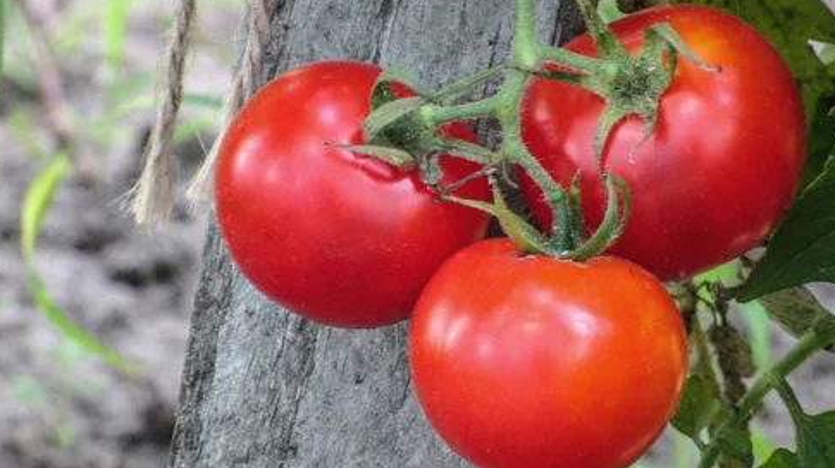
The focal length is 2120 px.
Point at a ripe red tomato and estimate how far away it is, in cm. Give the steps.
Position in the image: (687, 150)
Endpoints: (525, 178), (804, 123)
Span in the image = √((804 − 525)² + (178 − 123)²) = 284 px
Physical span ≈ 6.5 cm
Distance from the camera = focal length × physical span / span in the image = 2120 × 6.5 / 284 = 48.5 cm
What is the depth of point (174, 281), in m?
1.310
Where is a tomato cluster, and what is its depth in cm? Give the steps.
Position in the image: (505, 301)
Endpoints: (241, 270), (779, 219)
Span in the image = √((779 − 241)² + (270 − 219)²) = 540 px
Physical span ≈ 12.3 cm
Distance from the camera = focal length × physical span / span in the image = 2120 × 12.3 / 540 = 48.3 cm
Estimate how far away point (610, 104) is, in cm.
47.9
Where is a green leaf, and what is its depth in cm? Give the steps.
Position in the image: (28, 245)
Endpoints: (31, 183), (112, 365)
Span in the image = √((112 − 31)² + (365 − 183)²) = 199 px
Physical span ≈ 8.9 cm
Distance from the camera = focal length × physical span / span in the image = 2120 × 8.9 / 199 = 94.8 cm
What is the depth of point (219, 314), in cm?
61.2
